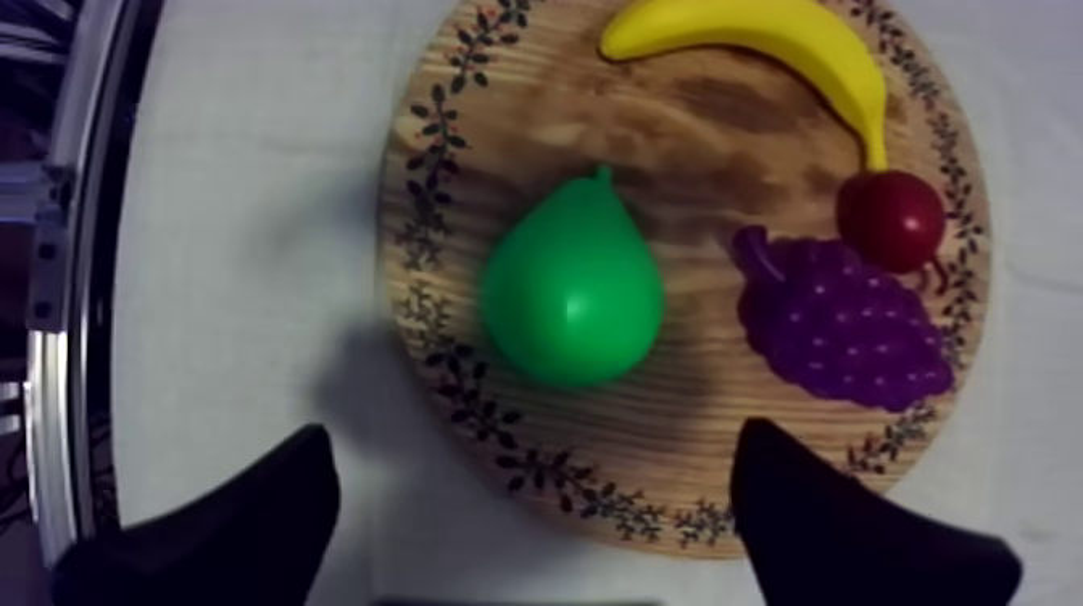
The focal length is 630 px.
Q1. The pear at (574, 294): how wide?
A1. 0.061 m, roughly.

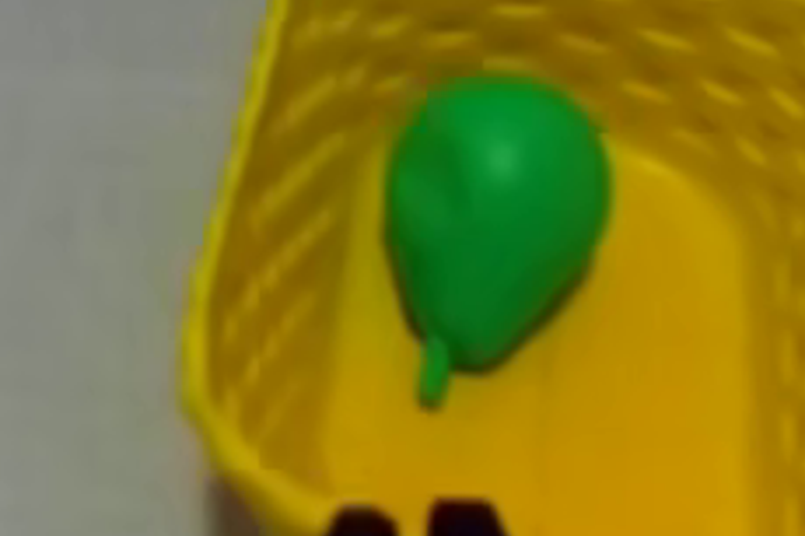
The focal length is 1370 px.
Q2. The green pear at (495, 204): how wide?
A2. 0.059 m, roughly.

